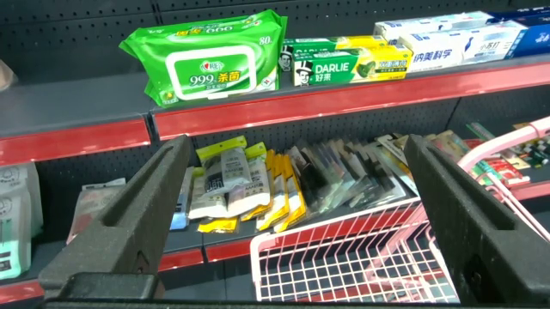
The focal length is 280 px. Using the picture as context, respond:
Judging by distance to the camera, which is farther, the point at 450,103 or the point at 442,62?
the point at 450,103

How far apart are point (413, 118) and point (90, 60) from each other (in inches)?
36.77

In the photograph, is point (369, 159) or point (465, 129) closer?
point (369, 159)

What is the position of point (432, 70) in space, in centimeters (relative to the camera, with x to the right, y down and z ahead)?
(27.0, -14.6, 49.3)

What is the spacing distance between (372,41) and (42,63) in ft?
2.032

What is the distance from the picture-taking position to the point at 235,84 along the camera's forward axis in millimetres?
412

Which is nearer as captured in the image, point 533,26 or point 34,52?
point 533,26

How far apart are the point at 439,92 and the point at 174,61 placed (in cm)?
43.3

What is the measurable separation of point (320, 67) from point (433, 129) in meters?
0.776

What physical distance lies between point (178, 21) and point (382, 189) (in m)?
0.655

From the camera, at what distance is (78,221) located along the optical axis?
745 millimetres

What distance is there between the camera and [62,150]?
1.382 ft

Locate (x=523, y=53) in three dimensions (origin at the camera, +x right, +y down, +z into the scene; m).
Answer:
(0.462, -0.191, 0.539)

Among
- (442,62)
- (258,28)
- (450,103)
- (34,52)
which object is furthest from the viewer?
(450,103)

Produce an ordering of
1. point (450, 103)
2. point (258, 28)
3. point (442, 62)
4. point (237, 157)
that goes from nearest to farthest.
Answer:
point (258, 28), point (442, 62), point (237, 157), point (450, 103)

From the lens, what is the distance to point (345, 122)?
36.63 inches

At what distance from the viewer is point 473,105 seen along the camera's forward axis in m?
0.996

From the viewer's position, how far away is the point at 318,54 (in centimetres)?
44.7

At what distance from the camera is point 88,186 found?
0.828 m

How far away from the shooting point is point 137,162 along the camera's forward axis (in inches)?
33.63

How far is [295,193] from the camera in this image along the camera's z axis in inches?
30.37

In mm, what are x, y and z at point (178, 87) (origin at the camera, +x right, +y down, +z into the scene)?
(-133, -94, 399)

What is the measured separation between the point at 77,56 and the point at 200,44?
37.8cm
